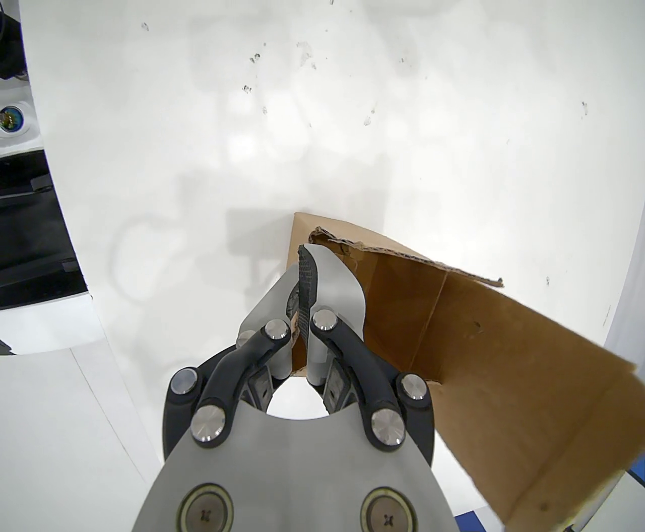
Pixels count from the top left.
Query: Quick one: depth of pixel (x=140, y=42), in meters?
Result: 0.151
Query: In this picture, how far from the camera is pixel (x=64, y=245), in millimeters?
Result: 485
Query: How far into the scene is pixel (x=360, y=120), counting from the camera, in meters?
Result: 0.185
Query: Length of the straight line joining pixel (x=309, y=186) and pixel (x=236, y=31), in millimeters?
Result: 114
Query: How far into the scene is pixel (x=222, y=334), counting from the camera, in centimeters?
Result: 21.8
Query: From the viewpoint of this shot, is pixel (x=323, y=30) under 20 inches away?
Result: yes
